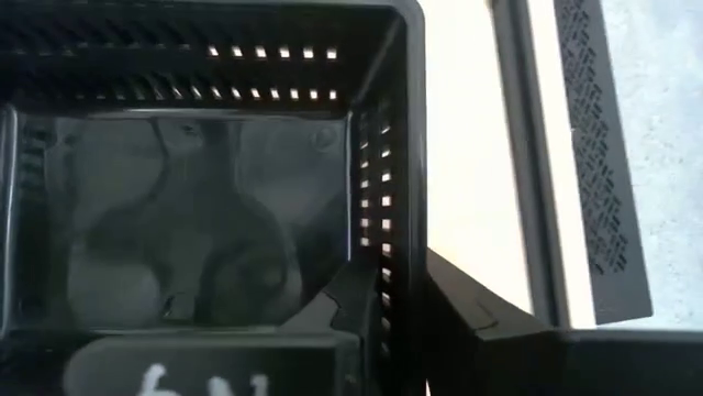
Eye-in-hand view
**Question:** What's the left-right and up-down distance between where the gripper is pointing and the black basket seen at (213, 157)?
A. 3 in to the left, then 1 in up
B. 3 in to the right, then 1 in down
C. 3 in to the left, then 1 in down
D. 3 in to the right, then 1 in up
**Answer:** A

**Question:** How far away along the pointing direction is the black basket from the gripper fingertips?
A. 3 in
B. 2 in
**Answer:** B

